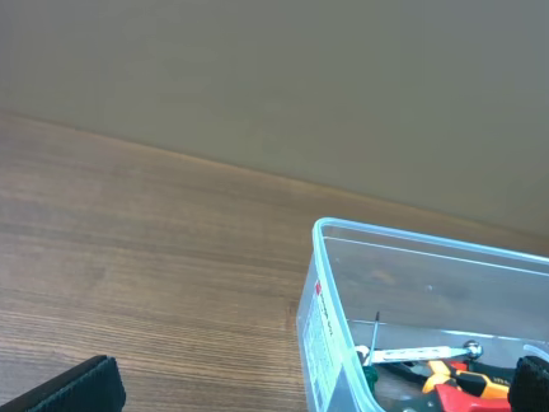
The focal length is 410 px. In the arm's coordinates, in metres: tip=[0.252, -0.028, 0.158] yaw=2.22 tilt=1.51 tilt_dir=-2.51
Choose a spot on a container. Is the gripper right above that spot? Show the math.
Container: at (455, 291)
Where the gripper would land: below the picture
Offset right in the picture ≈ 0.169 m
Offset up in the picture ≈ 0.239 m
Picture right, in the arm's axes = (cos(yaw), sin(yaw)) = (cos(2.22), sin(2.22)) = (-0.605, 0.797)
Picture up, in the arm's axes = (-sin(yaw), cos(yaw)) = (-0.797, -0.605)
Move = offset right × picture right + offset up × picture up = 0.169 × (-0.605, 0.797) + 0.239 × (-0.797, -0.605) = (-0.293, -0.010) m
Target = tip + move = (0.252, -0.028) + (-0.293, -0.010) = (-0.041, -0.038) m
Length of the move = √((-0.293)² + (-0.010)²) = 0.293 m
Lined up (within 0.02 m)? 0.293 ≥ 0.02, so no
